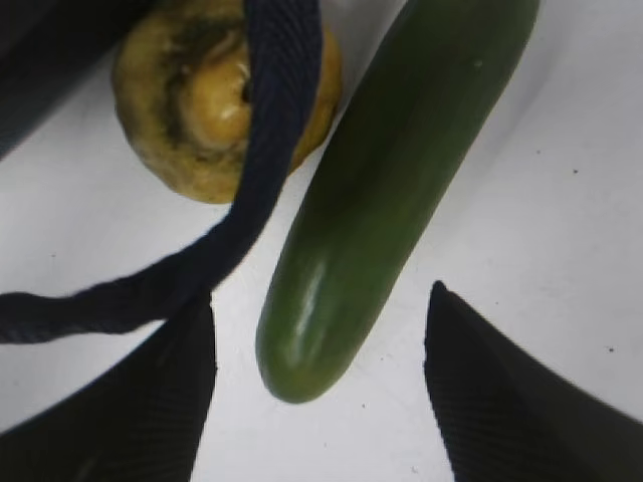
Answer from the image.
The cucumber located at [392, 192]: less than 10 inches from camera? Reply YES or NO.

YES

Pixel [501, 371]: less than 2 inches from camera? Reply YES or NO.

NO

Pixel [102, 179]: less than 4 inches from camera? Reply YES or NO.

NO

Pixel [59, 248]: less than 20 inches from camera? Reply YES or NO.

YES

Pixel [154, 184]: less than 5 inches from camera? Reply YES or NO.

NO

